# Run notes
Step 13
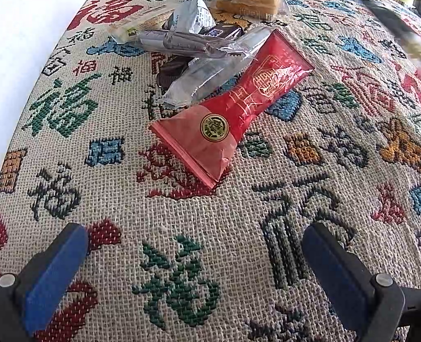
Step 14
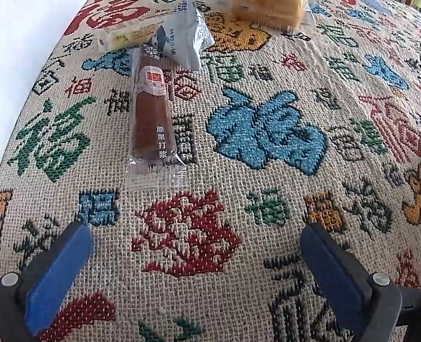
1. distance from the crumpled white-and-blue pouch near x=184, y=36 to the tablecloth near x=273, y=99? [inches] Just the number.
3.0
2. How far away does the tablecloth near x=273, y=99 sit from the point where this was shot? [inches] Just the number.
6.6
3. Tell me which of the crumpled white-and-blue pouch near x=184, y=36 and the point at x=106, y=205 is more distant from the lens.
crumpled white-and-blue pouch near x=184, y=36
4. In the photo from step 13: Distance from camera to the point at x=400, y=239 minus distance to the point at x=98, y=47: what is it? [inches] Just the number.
-3.8
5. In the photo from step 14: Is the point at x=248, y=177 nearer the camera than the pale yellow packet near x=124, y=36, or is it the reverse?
point at x=248, y=177
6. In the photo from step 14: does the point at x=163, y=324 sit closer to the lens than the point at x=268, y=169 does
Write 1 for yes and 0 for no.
1
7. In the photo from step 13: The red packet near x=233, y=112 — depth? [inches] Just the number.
5.1
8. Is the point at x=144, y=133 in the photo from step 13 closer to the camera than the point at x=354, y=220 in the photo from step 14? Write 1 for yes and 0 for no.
0
